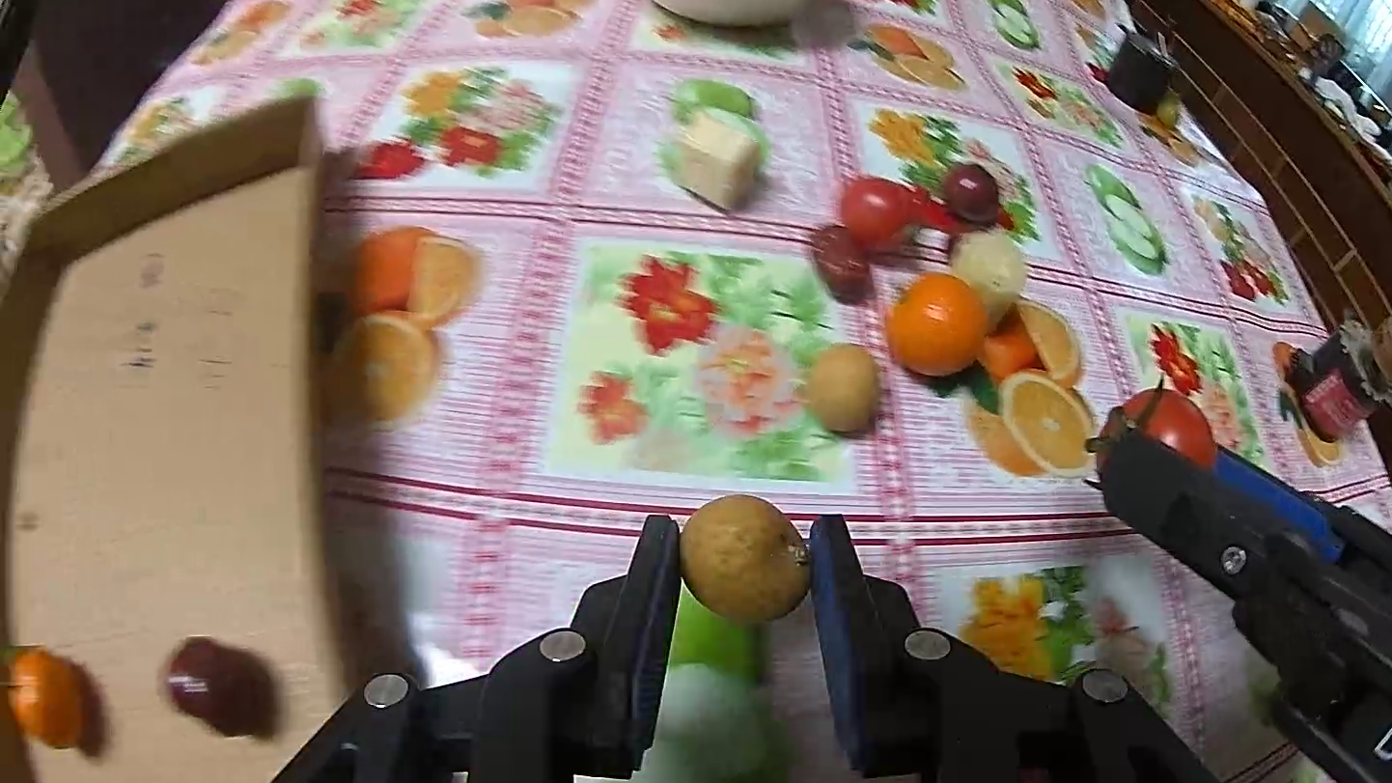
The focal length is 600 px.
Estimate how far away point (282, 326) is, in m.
0.172
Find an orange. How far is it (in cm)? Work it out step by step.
Location: (935, 327)
Endpoints: (914, 371), (960, 279)
Size in the image = √((960 − 914)² + (371 − 279)²) = 103 px
Physical size ≈ 3.5 cm
Distance from the camera = focal length × physical size / size in the image = 600 × 3.5 / 103 = 20.4 cm
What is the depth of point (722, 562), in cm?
10.8
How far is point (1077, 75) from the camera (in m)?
0.399
